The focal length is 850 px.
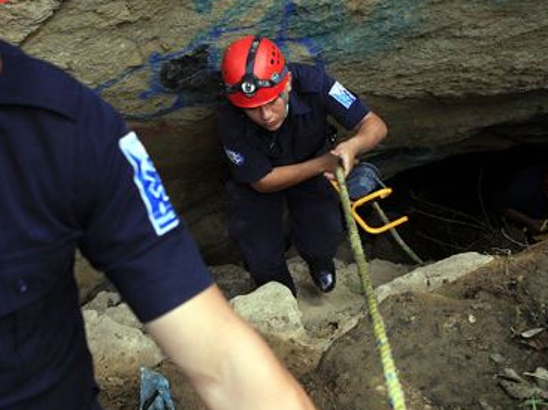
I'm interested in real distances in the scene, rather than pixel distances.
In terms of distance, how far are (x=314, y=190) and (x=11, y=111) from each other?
3513mm

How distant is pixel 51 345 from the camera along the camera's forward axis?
4.76 ft

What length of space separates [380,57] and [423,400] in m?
2.23

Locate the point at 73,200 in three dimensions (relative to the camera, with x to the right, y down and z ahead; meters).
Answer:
(-0.31, -0.01, 1.33)

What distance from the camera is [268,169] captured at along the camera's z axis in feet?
14.3

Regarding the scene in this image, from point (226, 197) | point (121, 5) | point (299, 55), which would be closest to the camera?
point (121, 5)

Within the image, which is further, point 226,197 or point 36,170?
point 226,197

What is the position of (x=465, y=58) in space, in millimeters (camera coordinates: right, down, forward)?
(1053, -805, 4596)

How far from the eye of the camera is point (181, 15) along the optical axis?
3910 mm

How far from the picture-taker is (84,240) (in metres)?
1.39

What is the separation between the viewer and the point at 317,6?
13.5 feet

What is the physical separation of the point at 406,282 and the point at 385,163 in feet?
6.35

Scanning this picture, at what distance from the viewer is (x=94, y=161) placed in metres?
1.33

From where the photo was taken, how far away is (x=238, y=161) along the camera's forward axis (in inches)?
170

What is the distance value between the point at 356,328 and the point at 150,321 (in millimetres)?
2005

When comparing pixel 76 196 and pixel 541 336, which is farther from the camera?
pixel 541 336

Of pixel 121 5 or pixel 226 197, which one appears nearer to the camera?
pixel 121 5

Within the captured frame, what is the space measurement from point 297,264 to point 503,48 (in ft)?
6.38

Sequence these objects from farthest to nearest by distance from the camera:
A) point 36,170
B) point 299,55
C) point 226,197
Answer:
point 226,197, point 299,55, point 36,170

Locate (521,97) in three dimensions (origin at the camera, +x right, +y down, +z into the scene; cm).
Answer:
(155, -67, 518)

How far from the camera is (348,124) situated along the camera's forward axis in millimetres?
4205

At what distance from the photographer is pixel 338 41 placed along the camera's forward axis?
4362mm

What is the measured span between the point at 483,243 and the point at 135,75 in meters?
3.92
